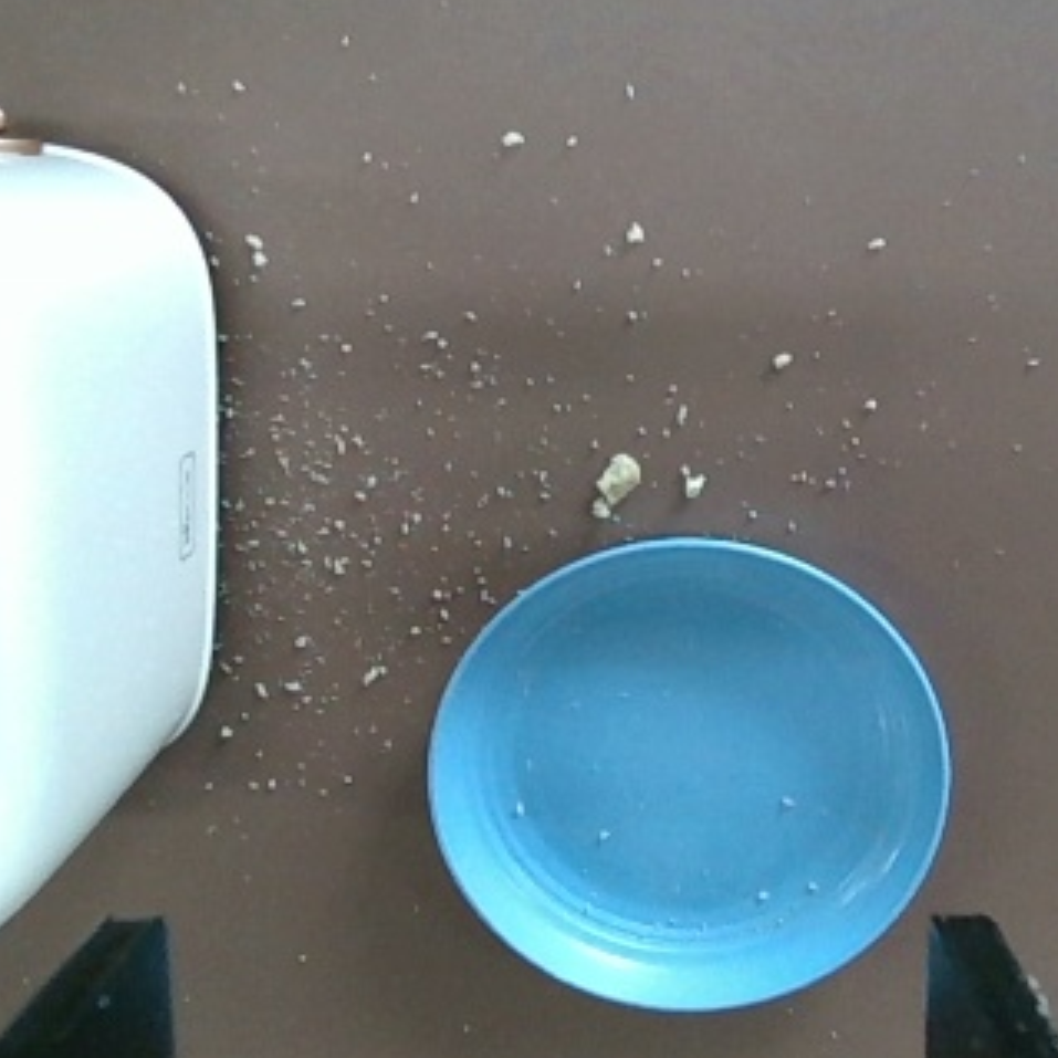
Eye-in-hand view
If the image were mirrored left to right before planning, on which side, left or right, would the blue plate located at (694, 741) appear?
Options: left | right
left
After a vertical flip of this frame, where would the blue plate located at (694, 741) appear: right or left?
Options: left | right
right
